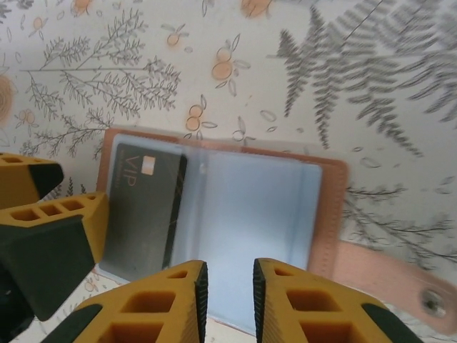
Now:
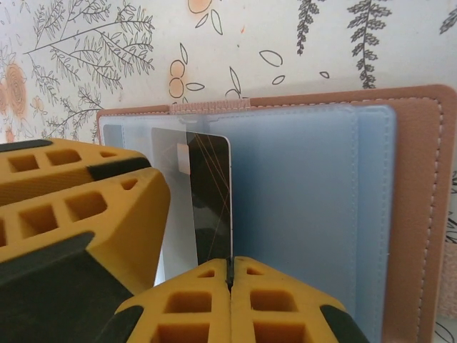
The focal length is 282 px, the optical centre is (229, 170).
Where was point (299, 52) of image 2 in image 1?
[285, 116]
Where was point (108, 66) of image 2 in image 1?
[128, 99]
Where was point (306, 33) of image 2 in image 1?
[291, 106]
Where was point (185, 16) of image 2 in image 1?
[208, 78]
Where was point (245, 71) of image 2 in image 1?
[250, 120]
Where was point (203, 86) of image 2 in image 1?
[216, 126]
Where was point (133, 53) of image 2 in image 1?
[157, 93]
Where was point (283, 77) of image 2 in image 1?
[275, 128]
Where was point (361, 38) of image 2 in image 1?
[321, 114]
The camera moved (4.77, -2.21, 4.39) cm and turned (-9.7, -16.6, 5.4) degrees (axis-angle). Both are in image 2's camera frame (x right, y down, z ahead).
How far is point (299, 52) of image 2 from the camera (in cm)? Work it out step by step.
Same point in image 1: (285, 116)
Lens distortion: small
Corrected for the turn = (285, 116) rotated by (9.7, 16.6, -5.4) degrees = (375, 45)
Shift in x = 375 - 299 = 76 px
Pixels from centre = 375 - 229 = 146 px
Depth = (focal length * move right - pixels from centre * move ahead) / shift = (282 * 4.77 - 146 * 4.39) / 76 = (1345.14 - 640.94) / 76 = 704.2 / 76 = 9.3 cm
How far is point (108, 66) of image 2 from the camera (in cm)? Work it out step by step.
Same point in image 1: (128, 99)
Lens distortion: small
Corrected for the turn = (128, 99) rotated by (9.7, 16.6, -5.4) degrees = (202, 58)
Shift in x = 202 - 108 = 94 px
Pixels from centre = 202 - 229 = -27 px
Depth = (focal length * move right - pixels from centre * move ahead) / shift = (282 * 4.77 - (-27) * 4.39) / 94 = (1345.14 - (-118.53)) / 94 = 1463.67 / 94 = 15.6 cm
